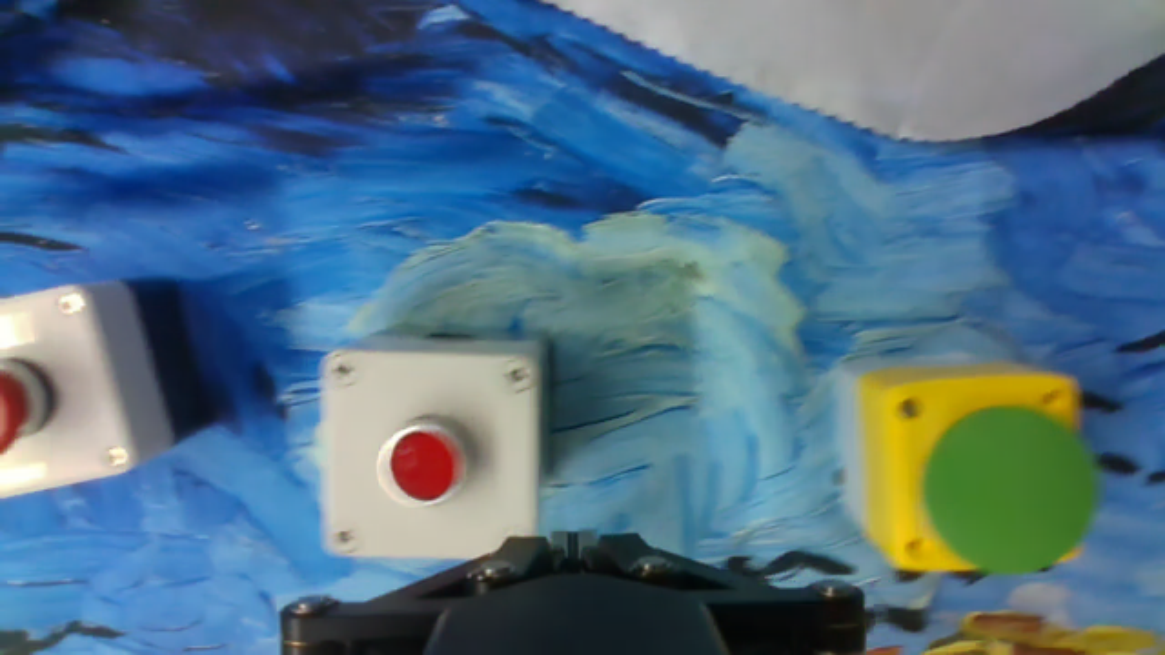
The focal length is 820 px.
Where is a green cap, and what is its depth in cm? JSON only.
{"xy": [963, 468], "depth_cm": 28.4}
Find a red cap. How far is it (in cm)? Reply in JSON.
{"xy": [432, 452], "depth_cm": 27.4}
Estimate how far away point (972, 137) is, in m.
0.352
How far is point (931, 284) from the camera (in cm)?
36.1
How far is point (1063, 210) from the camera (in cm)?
35.8
